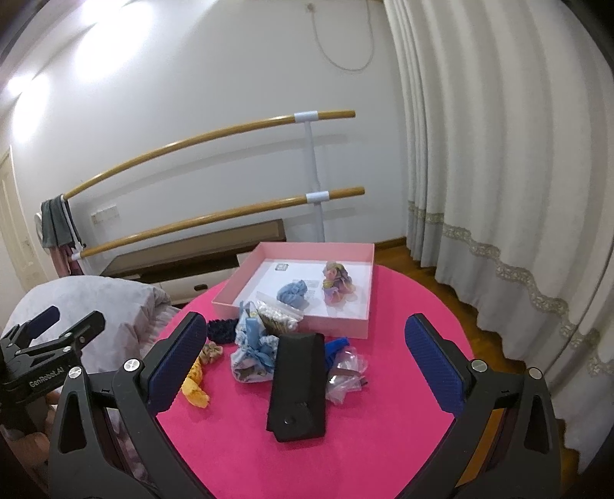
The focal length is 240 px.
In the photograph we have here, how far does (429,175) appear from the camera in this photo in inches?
49.71

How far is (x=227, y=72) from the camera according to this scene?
1165mm

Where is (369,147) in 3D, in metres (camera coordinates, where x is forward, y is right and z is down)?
(1.565, 0.476, -0.737)

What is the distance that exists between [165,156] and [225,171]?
0.464 meters

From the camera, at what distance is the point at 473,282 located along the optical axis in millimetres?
1079

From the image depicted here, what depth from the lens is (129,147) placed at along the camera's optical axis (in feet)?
4.058

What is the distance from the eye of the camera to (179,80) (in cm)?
111.2

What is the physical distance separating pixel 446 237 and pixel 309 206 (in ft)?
3.127

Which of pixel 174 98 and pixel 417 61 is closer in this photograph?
pixel 417 61

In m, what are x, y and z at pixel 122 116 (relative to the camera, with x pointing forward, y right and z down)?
(1.113, -1.287, -0.943)

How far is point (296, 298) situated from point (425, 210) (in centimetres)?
132.6

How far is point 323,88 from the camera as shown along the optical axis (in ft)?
4.338

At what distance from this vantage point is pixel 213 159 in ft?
4.702

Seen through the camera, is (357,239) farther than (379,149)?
Yes

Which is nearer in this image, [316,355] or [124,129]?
[316,355]

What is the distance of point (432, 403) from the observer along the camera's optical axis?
0.222m

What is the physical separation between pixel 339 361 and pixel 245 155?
146.8cm

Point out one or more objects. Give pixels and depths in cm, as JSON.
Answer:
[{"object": "black pouch", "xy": [297, 388], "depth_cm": 24.1}]
